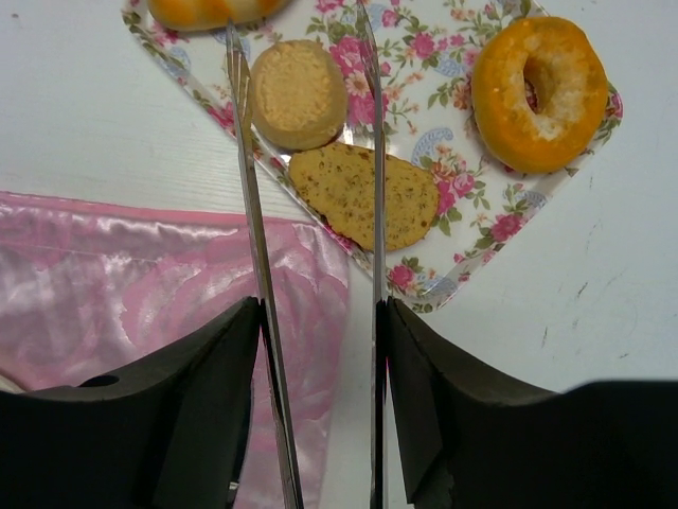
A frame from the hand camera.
Compare the depth of the bread located at column 298, row 93 and the tray located at column 456, row 228. Which is farther?
The tray
Compare the depth of the point at column 535, row 263 and the point at column 515, row 62. Which is farther?
The point at column 535, row 263
Compare the depth of the point at column 534, row 343 and the point at column 238, row 354. Which is farther?
The point at column 534, row 343
Tell me how far into the scene the point at column 119, row 32 sits, measured from the camera. No need to be exact.
Approx. 28 cm
